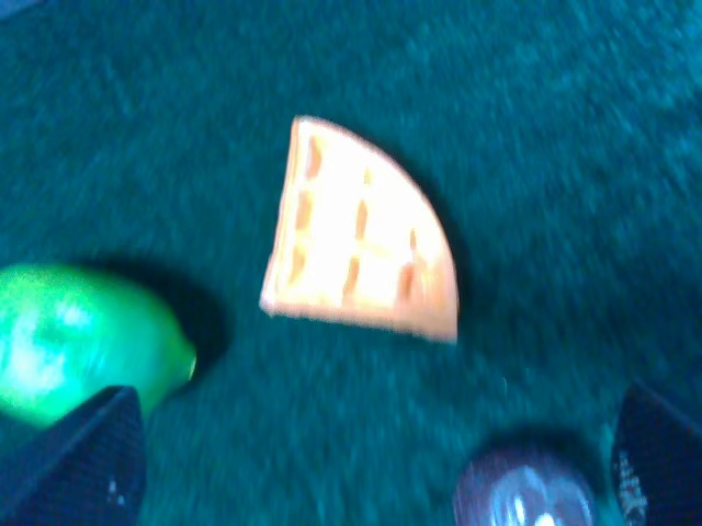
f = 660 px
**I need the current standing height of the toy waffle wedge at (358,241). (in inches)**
roughly 1.0 in

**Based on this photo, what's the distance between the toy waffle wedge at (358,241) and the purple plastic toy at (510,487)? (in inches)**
roughly 4.6 in

